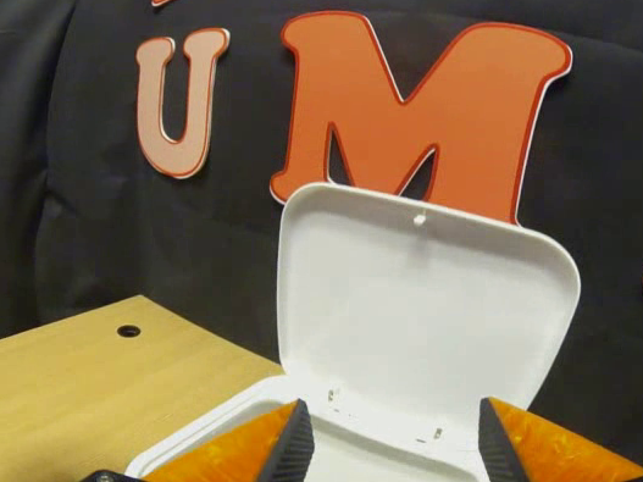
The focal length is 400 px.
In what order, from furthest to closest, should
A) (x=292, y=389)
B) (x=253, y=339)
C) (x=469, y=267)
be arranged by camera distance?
(x=253, y=339) → (x=292, y=389) → (x=469, y=267)

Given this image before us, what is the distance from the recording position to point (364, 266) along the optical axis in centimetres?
21.8

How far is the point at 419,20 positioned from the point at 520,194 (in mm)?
231

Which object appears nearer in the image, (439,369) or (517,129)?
(439,369)

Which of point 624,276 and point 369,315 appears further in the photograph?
point 624,276

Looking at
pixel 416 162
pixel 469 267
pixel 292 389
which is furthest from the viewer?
pixel 416 162

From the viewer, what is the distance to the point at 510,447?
0.10 meters

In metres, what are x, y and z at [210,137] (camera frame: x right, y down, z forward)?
(-0.166, -0.168, 0.536)

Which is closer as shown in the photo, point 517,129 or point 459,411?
point 459,411

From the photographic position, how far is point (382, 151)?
0.40 meters

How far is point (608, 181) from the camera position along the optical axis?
295 millimetres

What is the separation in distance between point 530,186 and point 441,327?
225mm

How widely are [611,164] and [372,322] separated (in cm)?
28.6

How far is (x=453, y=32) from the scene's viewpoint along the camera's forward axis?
320mm

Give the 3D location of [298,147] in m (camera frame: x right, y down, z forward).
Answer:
(-0.030, -0.126, 0.454)

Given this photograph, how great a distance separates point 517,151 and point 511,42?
0.12 meters

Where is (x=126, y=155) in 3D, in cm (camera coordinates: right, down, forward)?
(-38.2, -18.0, 67.0)

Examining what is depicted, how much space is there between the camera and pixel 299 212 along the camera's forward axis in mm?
229

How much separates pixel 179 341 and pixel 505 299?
2.243 feet

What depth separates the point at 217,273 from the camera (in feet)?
2.09

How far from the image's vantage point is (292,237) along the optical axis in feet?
0.79

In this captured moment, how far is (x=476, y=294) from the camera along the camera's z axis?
0.603 feet

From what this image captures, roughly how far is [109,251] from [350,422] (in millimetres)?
723
